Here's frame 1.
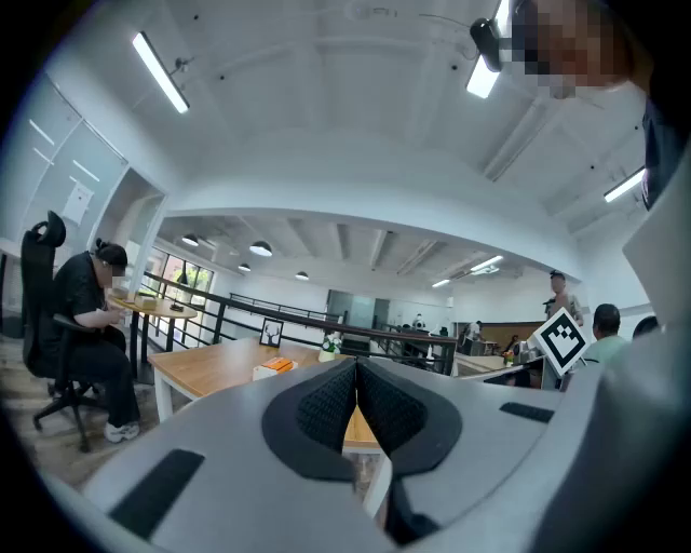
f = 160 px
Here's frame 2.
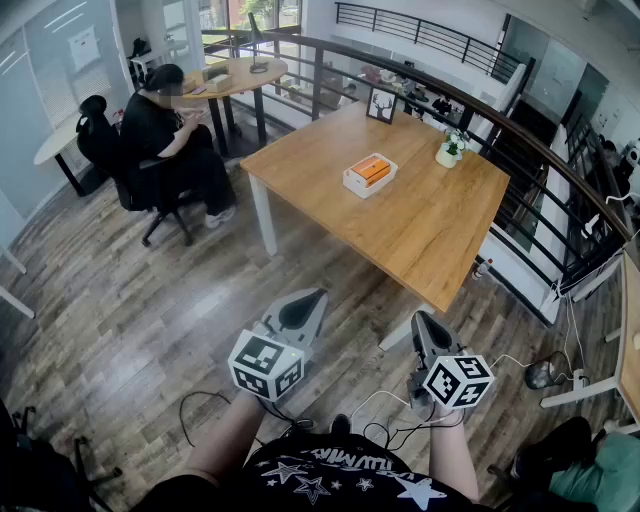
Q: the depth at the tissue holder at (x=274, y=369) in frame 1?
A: It's 0.56 metres away.
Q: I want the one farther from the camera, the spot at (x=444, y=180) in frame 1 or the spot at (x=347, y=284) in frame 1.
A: Looks like the spot at (x=347, y=284) in frame 1.
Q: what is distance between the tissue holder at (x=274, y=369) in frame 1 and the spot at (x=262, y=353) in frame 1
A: That's roughly 0.45 metres.
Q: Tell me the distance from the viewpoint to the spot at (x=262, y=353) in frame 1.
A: Maybe 0.90 metres.
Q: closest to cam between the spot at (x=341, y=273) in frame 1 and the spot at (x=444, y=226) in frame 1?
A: The spot at (x=444, y=226) in frame 1 is closer to the camera.
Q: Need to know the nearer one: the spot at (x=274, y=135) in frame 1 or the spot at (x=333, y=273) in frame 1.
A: It's the spot at (x=274, y=135) in frame 1.
